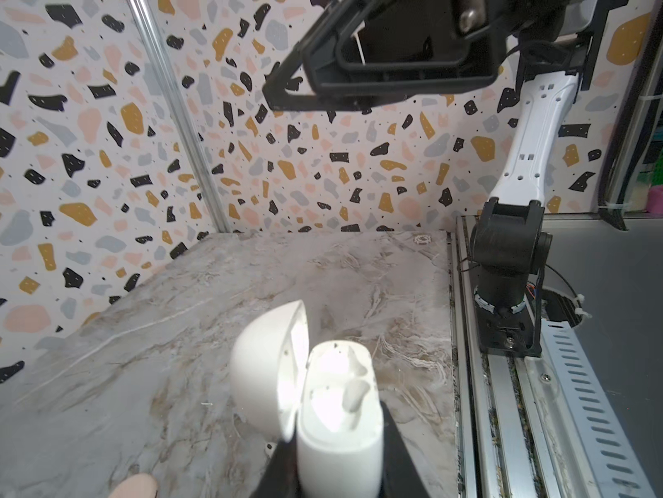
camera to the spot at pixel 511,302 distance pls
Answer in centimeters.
39.6
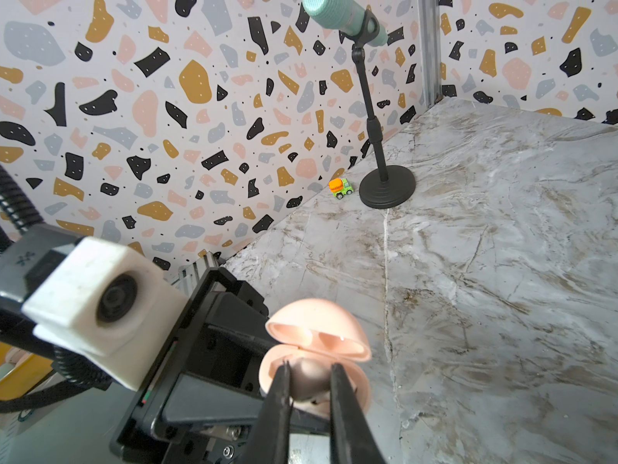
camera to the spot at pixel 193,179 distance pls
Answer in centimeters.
55.9
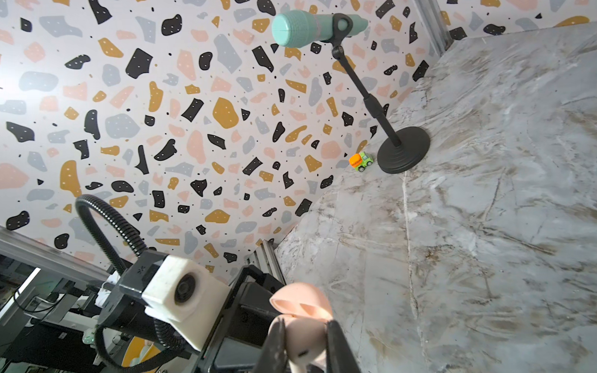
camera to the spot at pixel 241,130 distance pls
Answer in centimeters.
62.8
